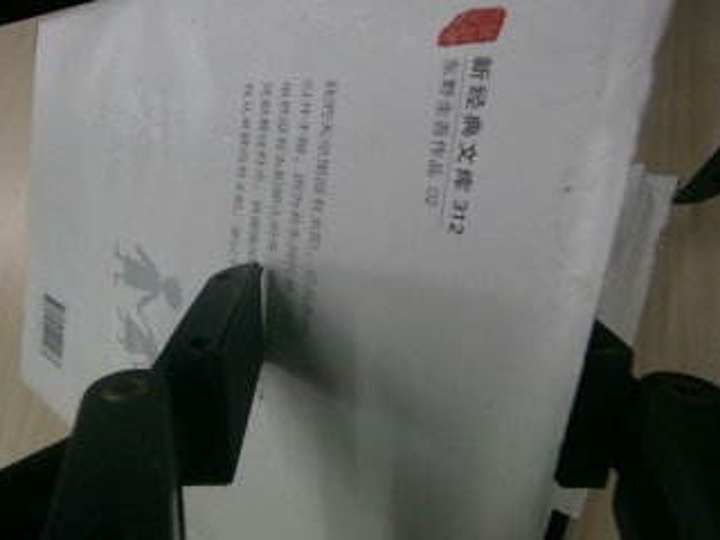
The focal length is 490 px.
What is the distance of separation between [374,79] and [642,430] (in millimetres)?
68

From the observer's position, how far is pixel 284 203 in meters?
0.100

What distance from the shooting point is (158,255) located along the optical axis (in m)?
0.154

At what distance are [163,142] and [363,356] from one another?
4.04 inches

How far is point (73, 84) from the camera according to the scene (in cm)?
18.5

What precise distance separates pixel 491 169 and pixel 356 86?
1.22 inches

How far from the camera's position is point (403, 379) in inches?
3.32

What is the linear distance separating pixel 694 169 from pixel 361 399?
0.148 m

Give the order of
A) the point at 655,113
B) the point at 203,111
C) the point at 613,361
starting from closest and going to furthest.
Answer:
the point at 613,361
the point at 203,111
the point at 655,113

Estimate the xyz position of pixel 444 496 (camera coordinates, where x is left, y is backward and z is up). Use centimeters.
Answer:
(-1.4, -8.0, -3.7)

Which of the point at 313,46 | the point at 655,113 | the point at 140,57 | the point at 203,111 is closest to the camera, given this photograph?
the point at 313,46

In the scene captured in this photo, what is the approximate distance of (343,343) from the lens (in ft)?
0.303

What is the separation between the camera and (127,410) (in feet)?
0.197

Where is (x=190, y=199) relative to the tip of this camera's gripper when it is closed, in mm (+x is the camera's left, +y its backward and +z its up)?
(50, -22, 28)

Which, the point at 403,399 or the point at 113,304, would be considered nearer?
the point at 403,399

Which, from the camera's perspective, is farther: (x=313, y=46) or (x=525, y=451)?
(x=313, y=46)

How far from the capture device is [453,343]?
3.09 inches

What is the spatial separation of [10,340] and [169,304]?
0.619 feet

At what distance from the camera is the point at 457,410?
78mm

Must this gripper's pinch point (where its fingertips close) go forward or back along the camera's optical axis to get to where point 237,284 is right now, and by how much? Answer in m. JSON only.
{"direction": "back", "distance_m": 0.022}

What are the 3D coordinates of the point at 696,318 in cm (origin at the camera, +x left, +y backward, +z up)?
(-10.4, -15.7, -1.5)

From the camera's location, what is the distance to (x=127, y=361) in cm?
16.6

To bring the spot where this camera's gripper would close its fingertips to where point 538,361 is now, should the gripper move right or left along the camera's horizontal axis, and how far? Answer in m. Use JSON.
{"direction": "right", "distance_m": 0.023}

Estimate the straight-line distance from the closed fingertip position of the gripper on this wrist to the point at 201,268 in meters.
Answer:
0.050

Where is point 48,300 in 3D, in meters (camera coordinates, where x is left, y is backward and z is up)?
(0.135, -0.201, -0.013)

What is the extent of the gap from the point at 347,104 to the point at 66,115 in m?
0.156

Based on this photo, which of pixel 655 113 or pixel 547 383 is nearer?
pixel 547 383
